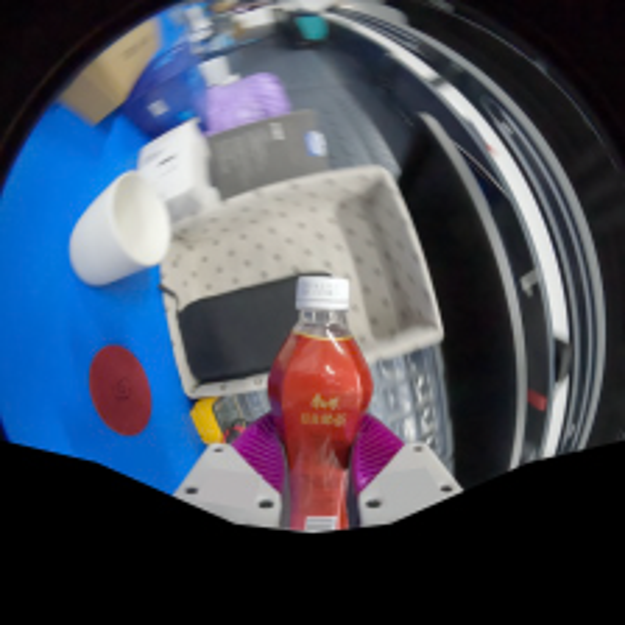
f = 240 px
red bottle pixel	(319, 414)
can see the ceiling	no
